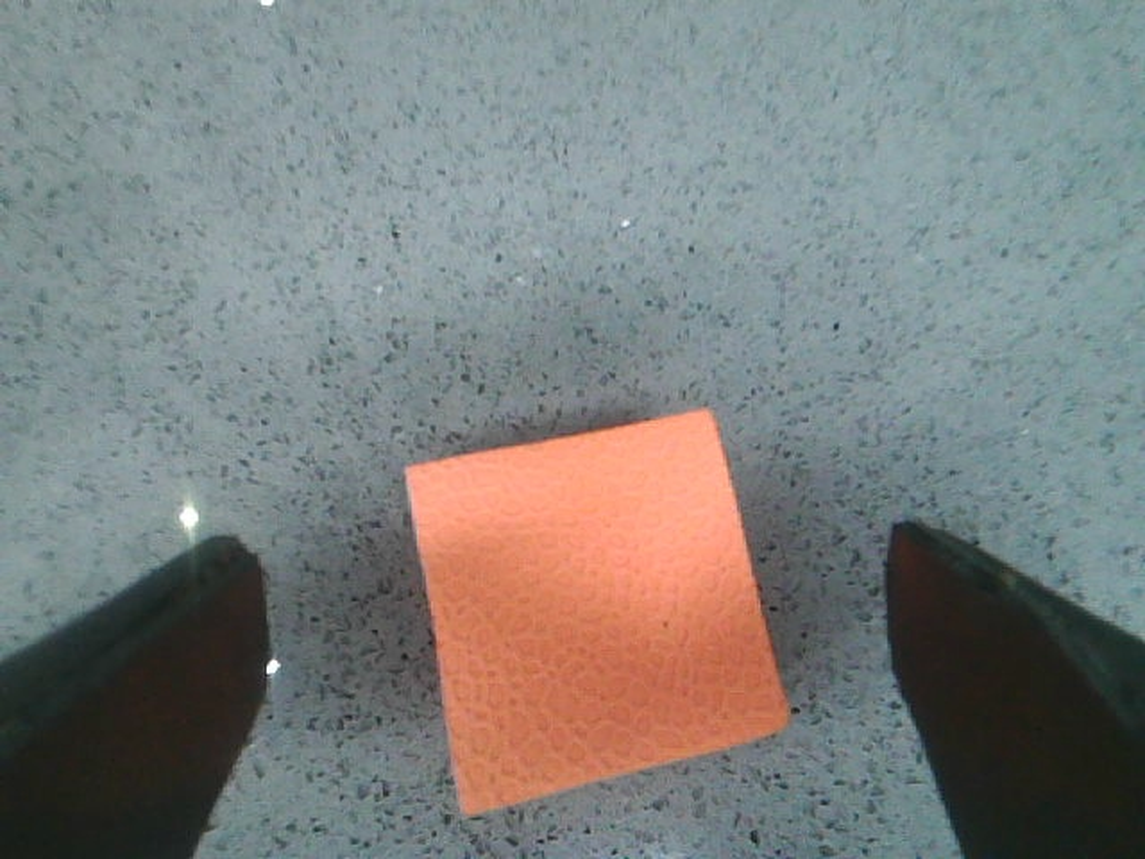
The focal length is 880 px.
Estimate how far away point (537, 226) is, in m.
0.246
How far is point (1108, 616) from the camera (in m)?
0.224
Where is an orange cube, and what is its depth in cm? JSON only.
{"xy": [591, 603], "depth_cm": 15.4}
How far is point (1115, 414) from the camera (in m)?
0.242
